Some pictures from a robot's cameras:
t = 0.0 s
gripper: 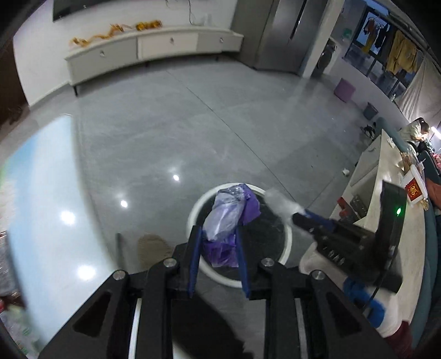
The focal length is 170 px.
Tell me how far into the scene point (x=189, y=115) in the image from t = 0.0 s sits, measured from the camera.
94 centimeters

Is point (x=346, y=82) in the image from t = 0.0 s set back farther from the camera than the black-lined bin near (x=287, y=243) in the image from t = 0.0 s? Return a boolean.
true

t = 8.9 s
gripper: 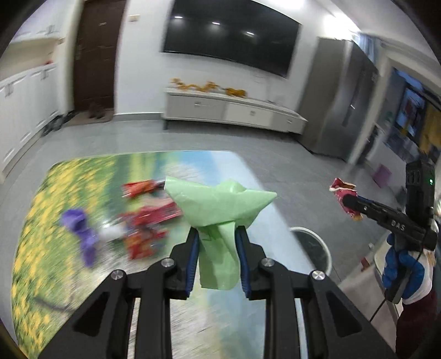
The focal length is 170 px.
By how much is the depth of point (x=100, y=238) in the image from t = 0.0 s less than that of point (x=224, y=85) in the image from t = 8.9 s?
161 centimeters

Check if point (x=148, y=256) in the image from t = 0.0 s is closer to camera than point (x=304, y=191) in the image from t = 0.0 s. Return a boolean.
true

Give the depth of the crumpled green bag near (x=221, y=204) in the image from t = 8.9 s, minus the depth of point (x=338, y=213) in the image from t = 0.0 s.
-50 centimeters

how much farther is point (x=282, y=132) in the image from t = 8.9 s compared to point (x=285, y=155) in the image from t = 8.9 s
62 centimeters

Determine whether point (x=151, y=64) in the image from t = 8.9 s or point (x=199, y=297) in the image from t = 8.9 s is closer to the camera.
point (x=199, y=297) in the image from t = 8.9 s

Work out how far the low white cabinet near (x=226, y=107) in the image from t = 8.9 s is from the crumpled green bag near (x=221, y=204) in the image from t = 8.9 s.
178 centimeters

